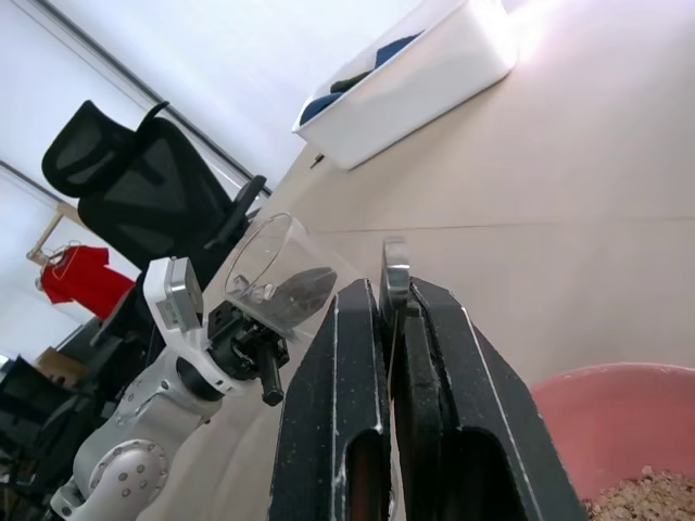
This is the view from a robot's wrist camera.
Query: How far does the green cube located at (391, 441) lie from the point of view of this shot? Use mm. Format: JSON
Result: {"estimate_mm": null}
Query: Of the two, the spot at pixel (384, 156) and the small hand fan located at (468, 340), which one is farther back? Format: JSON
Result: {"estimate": null}
